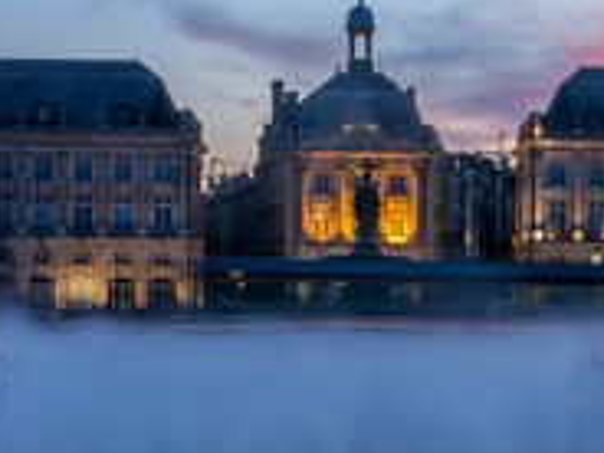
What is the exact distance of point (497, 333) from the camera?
196 ft

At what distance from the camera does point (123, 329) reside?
63.4 m

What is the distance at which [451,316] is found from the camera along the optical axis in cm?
7645

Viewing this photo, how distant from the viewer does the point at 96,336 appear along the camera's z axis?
5629 centimetres

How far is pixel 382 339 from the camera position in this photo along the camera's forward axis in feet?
178

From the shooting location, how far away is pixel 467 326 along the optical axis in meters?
66.2

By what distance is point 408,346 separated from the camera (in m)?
48.6

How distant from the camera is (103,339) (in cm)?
5311
